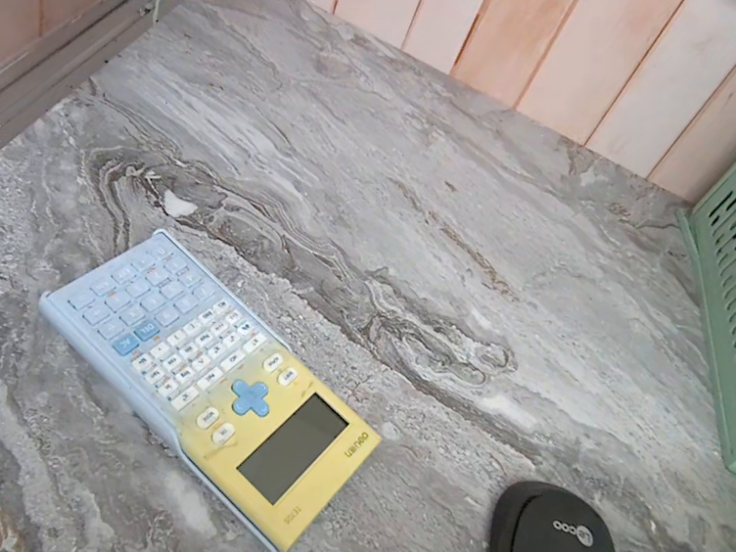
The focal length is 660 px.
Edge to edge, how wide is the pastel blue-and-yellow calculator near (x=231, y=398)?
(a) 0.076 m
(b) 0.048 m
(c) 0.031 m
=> a
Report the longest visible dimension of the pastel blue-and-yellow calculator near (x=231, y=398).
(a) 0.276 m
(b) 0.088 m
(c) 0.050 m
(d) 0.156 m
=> d
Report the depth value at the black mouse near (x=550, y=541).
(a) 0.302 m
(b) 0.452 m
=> a
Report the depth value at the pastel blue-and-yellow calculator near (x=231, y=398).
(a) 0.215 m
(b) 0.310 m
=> b
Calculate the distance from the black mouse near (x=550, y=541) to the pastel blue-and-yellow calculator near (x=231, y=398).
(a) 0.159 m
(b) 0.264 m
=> a
